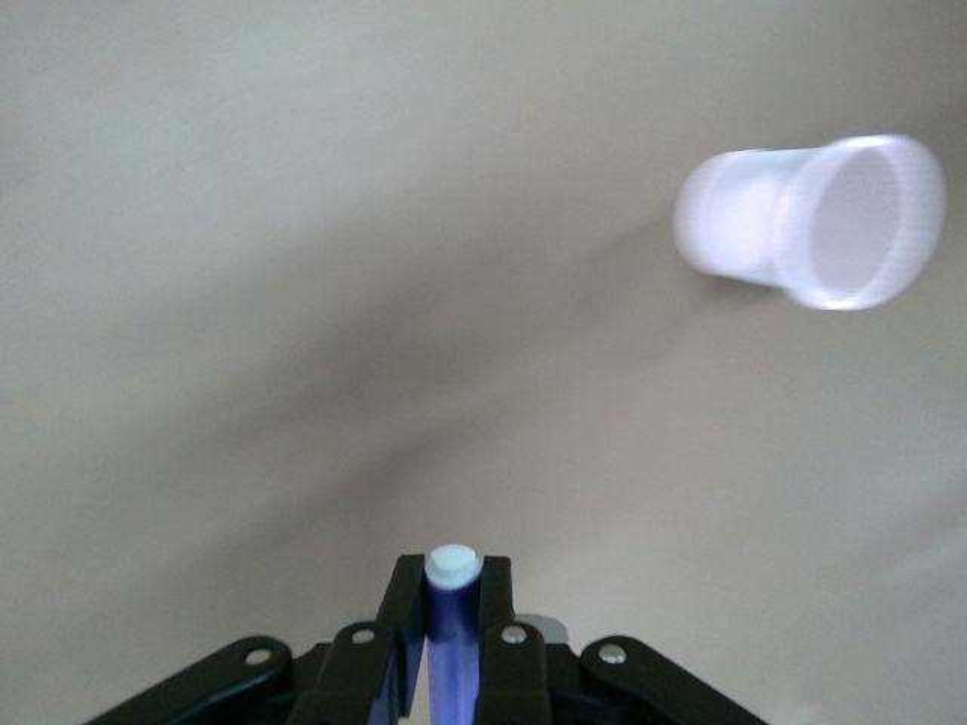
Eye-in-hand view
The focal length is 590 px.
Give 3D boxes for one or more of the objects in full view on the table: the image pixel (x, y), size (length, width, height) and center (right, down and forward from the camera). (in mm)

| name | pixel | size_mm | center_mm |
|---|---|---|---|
| white plastic cup | [851, 222] | [222, 87, 100] | [248, -100, 364] |

